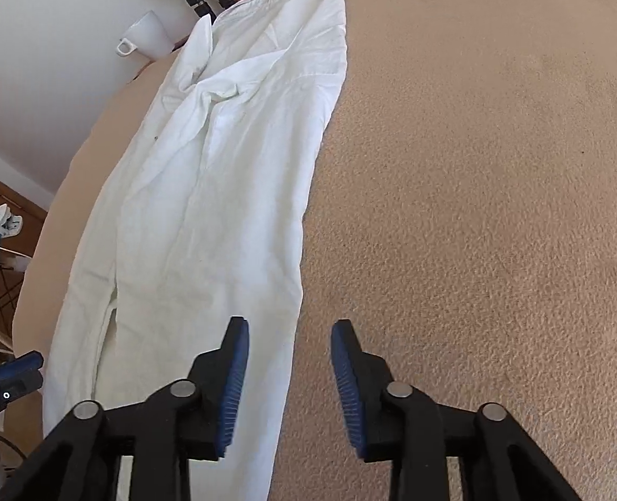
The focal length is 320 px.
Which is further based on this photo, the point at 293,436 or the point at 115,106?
the point at 115,106

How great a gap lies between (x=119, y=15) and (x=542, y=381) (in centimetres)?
79.2

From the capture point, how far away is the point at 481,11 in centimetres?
19.2

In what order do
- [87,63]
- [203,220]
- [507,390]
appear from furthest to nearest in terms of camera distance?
[87,63] > [203,220] > [507,390]

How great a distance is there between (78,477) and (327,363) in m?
0.112

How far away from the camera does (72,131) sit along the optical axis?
837mm

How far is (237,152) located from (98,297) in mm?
151

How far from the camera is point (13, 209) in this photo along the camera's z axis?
43.24 inches

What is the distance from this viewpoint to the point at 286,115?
204 mm

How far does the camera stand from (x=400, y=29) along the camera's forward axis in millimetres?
217

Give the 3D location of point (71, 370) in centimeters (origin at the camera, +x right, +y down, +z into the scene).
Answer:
(-18.5, 9.7, 19.4)

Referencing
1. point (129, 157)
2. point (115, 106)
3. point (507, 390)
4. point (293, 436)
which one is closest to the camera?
point (507, 390)

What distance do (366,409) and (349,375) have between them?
15 mm

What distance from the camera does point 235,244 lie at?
188mm

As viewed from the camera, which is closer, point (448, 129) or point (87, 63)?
point (448, 129)

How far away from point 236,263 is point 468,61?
0.673 feet

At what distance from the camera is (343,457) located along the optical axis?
118mm

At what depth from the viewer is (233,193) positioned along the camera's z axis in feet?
0.664

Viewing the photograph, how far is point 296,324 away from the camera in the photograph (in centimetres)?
15.2

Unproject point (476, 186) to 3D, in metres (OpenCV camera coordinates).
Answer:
(0.084, -0.031, 0.144)

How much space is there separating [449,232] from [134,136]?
34.8cm

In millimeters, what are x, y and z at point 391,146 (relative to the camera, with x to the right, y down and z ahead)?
(47, -58, 173)

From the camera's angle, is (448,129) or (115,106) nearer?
(448,129)
